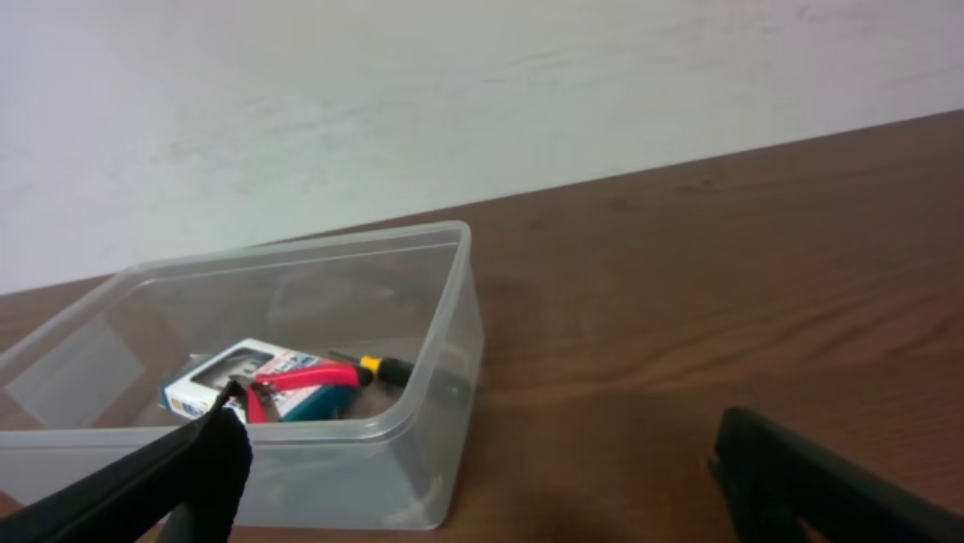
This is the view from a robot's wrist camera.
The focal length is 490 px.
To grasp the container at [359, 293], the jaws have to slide left.
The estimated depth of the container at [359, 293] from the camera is 40.8 centimetres.
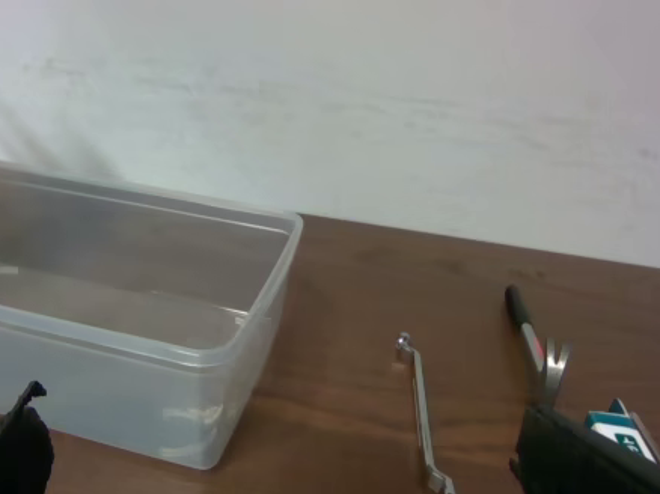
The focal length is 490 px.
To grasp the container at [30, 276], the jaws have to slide left.
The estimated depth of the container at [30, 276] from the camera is 45.5 centimetres.
